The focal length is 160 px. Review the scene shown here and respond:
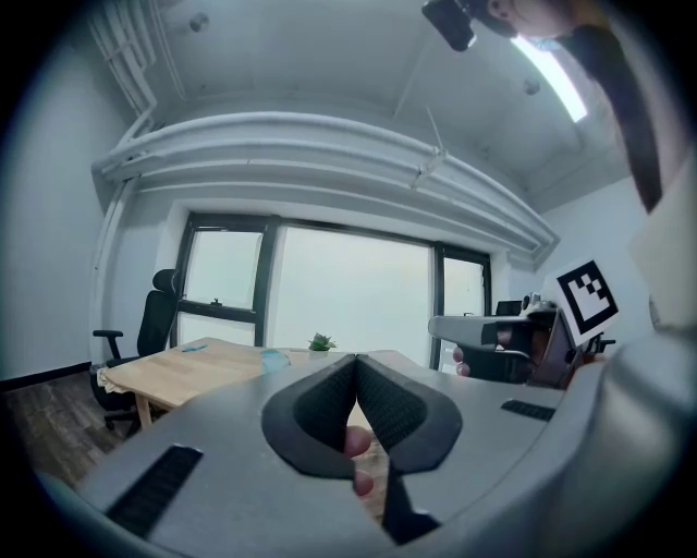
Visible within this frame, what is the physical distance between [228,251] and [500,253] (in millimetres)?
3056

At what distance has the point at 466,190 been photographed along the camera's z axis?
111.4 cm

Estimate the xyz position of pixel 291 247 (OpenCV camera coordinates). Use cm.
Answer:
(-54.9, -26.5, 143.3)

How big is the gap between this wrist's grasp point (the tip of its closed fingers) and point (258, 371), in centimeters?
76.2

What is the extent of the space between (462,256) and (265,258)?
2.092 m

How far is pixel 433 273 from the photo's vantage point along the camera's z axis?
1.652m

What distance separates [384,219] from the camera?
133.1 cm

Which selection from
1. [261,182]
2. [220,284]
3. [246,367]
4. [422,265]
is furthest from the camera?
[422,265]

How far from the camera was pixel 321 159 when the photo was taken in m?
0.943

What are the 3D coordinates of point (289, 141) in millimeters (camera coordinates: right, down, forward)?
(-395, -858, 826)

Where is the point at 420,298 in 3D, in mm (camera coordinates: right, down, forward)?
(717, 218, 1625)

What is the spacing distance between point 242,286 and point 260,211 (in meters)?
0.672

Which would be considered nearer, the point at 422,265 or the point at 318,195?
the point at 318,195

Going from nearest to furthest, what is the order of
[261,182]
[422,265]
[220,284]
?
[261,182] → [220,284] → [422,265]

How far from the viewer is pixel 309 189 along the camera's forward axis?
3.887 ft

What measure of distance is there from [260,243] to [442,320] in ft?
4.949

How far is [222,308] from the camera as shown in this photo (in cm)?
119.3

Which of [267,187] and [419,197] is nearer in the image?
[267,187]

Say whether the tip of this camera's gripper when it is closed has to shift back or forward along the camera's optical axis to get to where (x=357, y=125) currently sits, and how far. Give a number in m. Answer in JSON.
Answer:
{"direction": "forward", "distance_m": 0.610}

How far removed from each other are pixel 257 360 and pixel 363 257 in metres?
1.188

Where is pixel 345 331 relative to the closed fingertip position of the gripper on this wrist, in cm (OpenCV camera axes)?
(-6.1, 43.8, 131.9)

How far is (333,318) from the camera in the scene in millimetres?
1423

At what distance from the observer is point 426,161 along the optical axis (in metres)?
0.903

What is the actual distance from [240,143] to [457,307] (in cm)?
247.3

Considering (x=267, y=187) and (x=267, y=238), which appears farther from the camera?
(x=267, y=238)

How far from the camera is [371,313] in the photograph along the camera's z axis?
149.9 centimetres

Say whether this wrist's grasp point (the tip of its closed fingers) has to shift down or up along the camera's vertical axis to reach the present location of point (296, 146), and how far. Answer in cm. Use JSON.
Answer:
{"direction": "up", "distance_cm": 87.7}
